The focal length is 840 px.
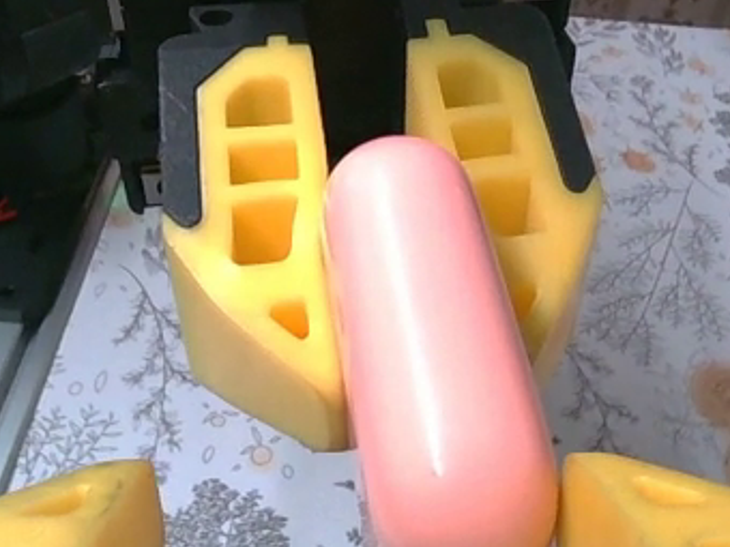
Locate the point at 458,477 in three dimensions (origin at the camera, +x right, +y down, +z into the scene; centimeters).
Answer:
(1.0, 2.1, 9.2)

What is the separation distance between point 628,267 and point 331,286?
381mm

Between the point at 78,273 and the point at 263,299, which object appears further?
the point at 78,273

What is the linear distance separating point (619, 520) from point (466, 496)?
1.8 cm

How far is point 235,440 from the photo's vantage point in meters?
0.374

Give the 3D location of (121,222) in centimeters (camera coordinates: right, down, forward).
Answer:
(-13.3, -2.9, 45.6)

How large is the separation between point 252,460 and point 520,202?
10.36 inches

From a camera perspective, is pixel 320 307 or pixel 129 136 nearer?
pixel 320 307

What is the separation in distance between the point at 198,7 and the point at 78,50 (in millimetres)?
262

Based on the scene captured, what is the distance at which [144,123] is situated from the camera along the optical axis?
0.168 metres

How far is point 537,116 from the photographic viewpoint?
13.5 centimetres

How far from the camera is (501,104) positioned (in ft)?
0.447

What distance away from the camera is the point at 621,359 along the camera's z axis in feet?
1.386

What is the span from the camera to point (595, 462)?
0.293 feet

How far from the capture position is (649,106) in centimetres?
57.4

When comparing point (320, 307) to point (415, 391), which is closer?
point (415, 391)

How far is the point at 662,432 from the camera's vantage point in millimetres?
395

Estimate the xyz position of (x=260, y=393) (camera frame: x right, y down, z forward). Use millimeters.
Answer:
(-15, 17, 126)

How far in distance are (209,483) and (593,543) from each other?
29.3 centimetres

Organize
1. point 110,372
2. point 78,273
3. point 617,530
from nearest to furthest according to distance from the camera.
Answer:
point 617,530 < point 110,372 < point 78,273

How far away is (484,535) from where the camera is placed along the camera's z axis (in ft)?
0.301

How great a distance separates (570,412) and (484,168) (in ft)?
0.949

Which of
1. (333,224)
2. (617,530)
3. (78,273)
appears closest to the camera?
(617,530)
